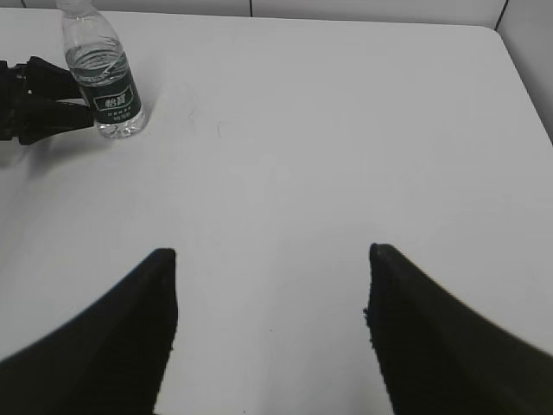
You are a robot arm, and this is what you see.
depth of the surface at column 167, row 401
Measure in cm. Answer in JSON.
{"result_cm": 32}
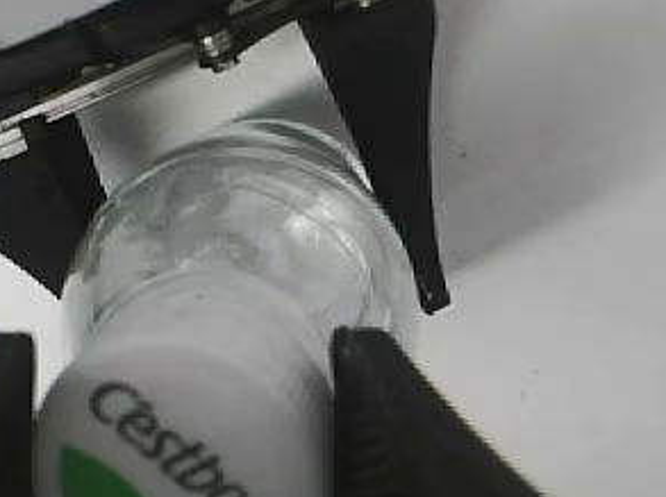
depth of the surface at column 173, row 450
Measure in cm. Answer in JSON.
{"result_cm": 11}
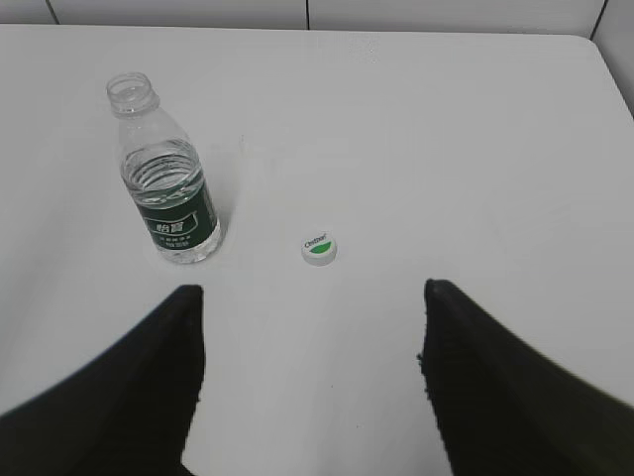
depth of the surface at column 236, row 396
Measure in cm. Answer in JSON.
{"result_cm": 35}
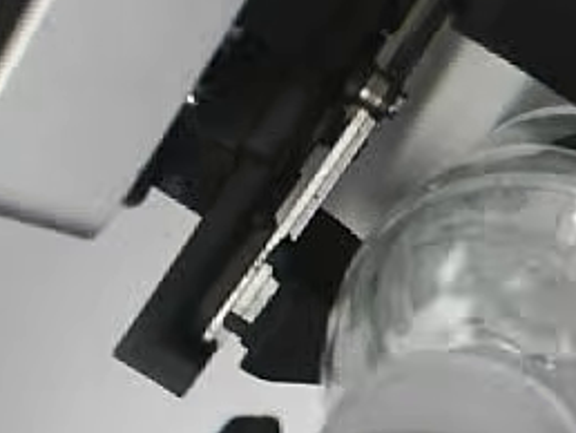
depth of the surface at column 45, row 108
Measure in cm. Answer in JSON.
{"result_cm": 14}
